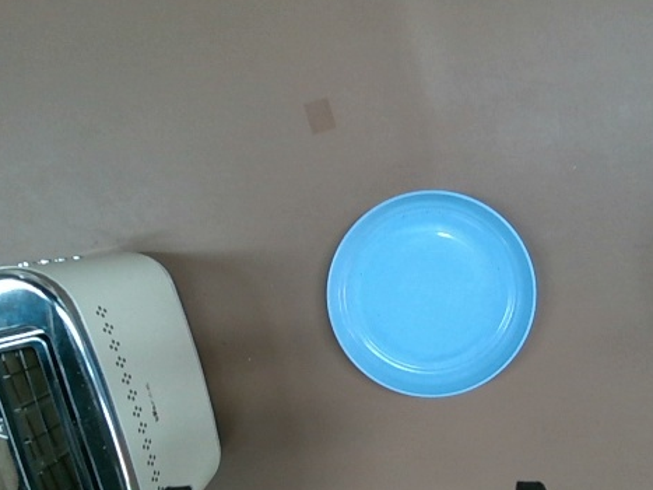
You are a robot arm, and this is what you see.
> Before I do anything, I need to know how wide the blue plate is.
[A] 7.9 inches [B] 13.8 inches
A
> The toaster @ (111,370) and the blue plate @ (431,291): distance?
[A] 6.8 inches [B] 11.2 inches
B
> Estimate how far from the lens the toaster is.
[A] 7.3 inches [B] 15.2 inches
B
